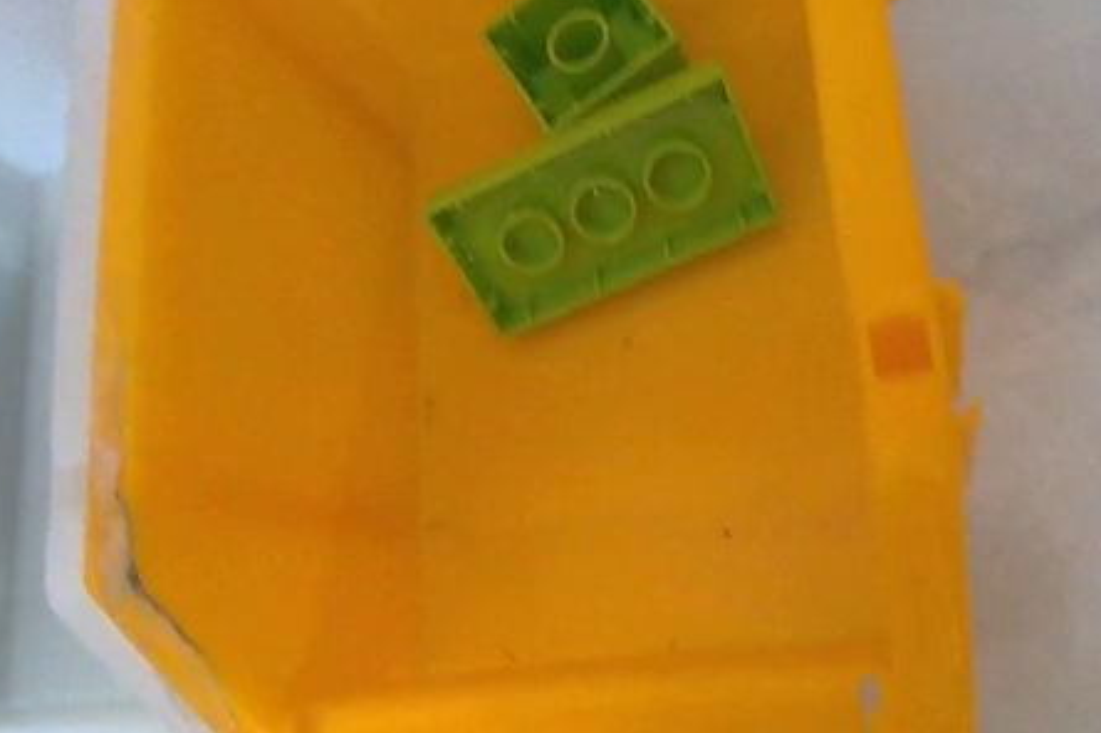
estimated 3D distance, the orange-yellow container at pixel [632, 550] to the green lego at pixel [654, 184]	7.3 cm.
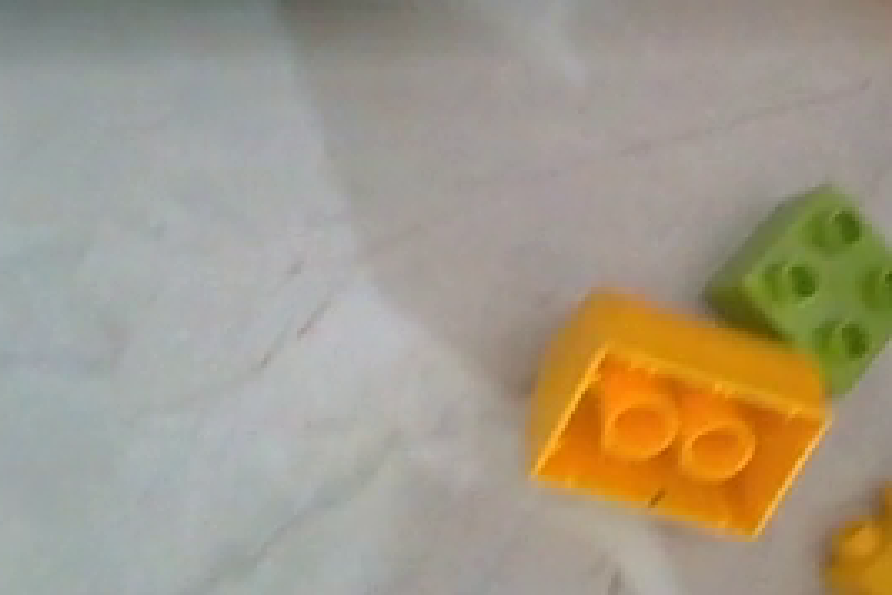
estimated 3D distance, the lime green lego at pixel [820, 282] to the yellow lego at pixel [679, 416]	4.1 cm.
